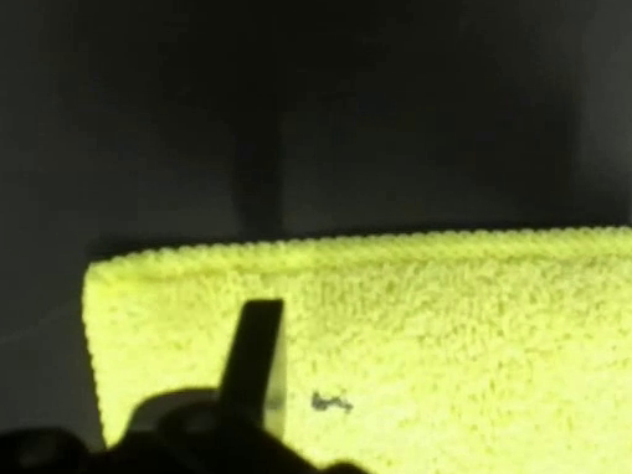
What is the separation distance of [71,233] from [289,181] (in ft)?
0.137

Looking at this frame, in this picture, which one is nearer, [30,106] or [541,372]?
[30,106]

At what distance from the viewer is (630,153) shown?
6.78 inches

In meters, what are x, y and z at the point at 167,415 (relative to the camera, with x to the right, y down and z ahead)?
(-0.019, 0.023, 0.119)

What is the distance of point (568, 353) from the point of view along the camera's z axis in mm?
185

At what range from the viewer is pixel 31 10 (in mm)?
156

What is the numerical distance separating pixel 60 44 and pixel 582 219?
0.338ft

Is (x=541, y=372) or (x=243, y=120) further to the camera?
(x=541, y=372)

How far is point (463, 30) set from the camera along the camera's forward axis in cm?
16.1

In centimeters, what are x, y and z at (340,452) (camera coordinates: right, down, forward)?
(0.5, 4.5, 19.2)

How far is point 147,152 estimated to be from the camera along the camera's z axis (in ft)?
0.549

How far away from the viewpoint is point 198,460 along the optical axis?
0.110 metres

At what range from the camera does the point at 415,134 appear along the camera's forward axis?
0.169 metres

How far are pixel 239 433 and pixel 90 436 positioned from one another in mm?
86

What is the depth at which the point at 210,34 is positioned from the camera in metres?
0.159

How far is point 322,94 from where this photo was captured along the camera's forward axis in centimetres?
16.5

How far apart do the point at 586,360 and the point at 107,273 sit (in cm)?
9.8

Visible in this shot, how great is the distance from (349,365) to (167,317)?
0.123ft

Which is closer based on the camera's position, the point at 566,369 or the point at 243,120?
the point at 243,120

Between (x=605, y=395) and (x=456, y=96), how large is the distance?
0.073m

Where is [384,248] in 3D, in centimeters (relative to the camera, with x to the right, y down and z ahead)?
(1.3, 0.2, 17.5)
